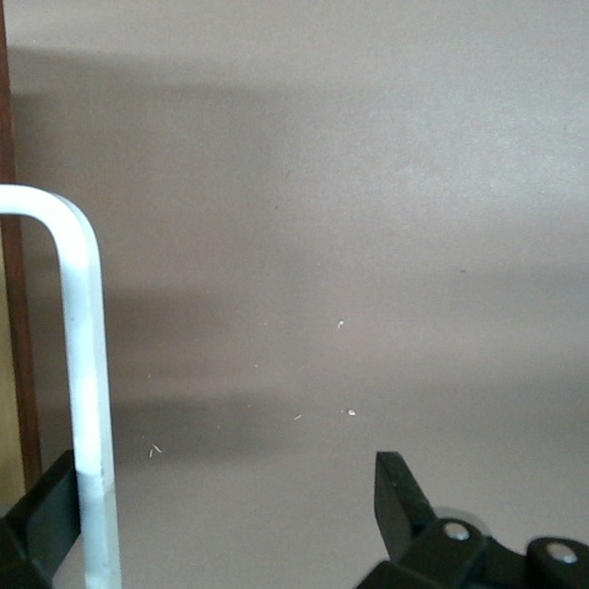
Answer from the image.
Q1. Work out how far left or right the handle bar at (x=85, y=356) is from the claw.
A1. Left by 3.7 centimeters.

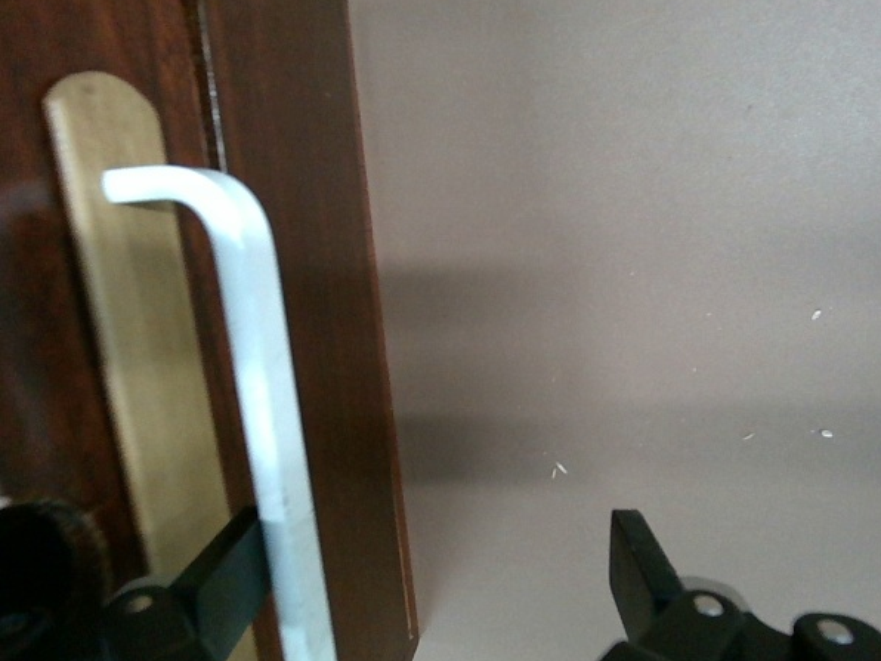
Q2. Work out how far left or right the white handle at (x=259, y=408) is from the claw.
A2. Left by 3.8 centimeters.

